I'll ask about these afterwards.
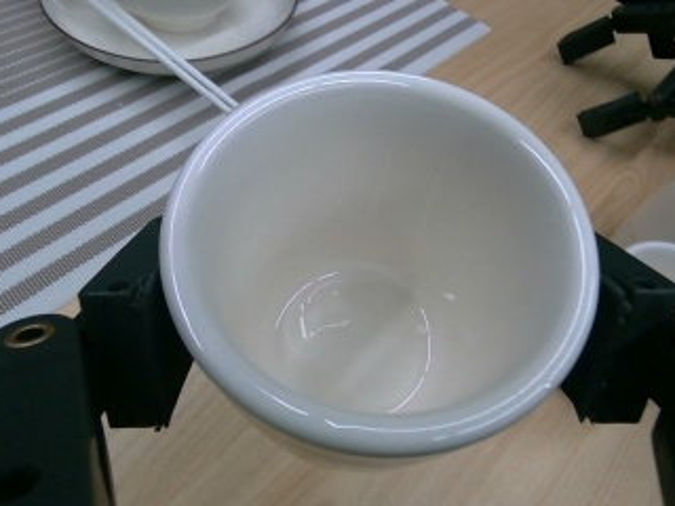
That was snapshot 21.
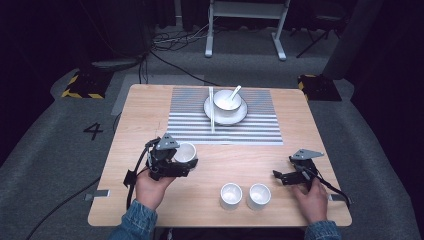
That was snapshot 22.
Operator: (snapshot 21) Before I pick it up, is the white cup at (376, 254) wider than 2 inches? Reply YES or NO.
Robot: YES
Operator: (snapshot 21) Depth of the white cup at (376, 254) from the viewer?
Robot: Somewhere near 5.1 inches.
